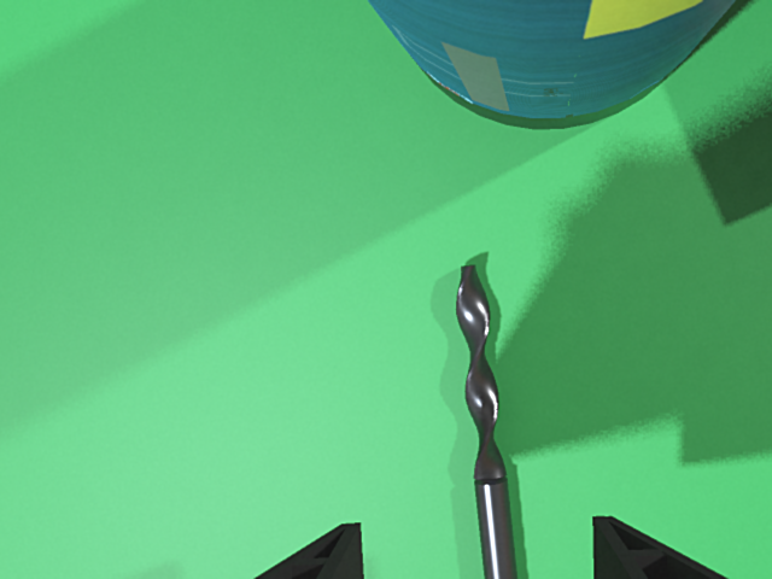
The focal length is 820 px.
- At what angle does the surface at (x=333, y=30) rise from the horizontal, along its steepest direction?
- 0 degrees
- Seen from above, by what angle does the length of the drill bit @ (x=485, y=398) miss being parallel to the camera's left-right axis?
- 84 degrees
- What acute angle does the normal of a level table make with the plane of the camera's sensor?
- 78 degrees
